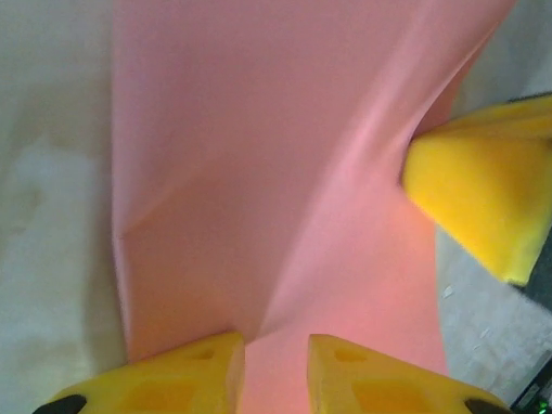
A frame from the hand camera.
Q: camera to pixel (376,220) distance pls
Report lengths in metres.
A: Depth: 0.112m.
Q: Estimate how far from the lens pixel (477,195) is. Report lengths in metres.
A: Somewhere near 0.096m.
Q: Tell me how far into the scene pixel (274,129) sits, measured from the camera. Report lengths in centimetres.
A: Around 7.7cm.
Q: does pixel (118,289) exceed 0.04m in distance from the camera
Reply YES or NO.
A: YES
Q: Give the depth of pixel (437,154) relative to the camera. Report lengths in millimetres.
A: It's 104mm away.
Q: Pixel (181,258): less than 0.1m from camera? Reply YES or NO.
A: YES
